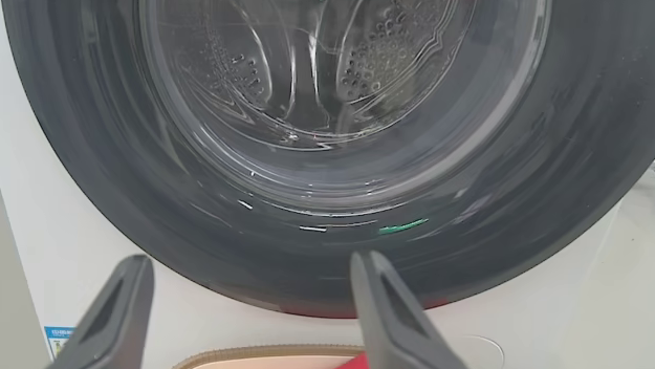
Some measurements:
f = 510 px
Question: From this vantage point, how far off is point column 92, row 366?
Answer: 2.8 inches

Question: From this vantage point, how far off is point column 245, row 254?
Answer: 16.3 inches

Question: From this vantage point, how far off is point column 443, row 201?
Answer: 16.5 inches

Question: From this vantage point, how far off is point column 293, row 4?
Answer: 15.9 inches

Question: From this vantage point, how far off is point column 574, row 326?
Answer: 30.7 inches

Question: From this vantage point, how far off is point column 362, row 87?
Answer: 17.4 inches

